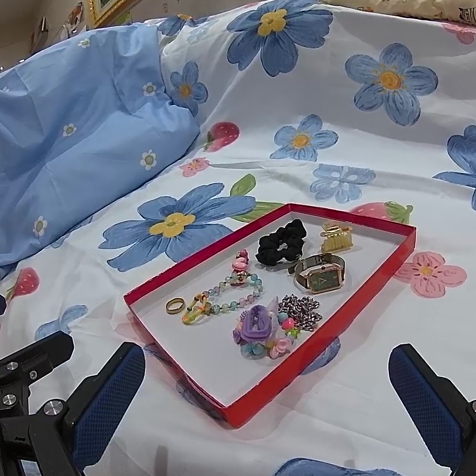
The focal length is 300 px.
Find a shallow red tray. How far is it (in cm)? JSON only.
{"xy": [373, 276], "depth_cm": 25.8}
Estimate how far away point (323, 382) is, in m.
0.202
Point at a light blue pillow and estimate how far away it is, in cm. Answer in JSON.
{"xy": [66, 141], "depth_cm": 64.4}
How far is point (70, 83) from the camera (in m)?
0.609
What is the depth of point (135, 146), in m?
0.651
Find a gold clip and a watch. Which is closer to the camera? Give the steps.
Gold clip: at (336, 237), depth ≈ 35.2 cm
Watch: at (320, 276), depth ≈ 29.0 cm
Depths: 29.0 < 35.2
Answer: watch
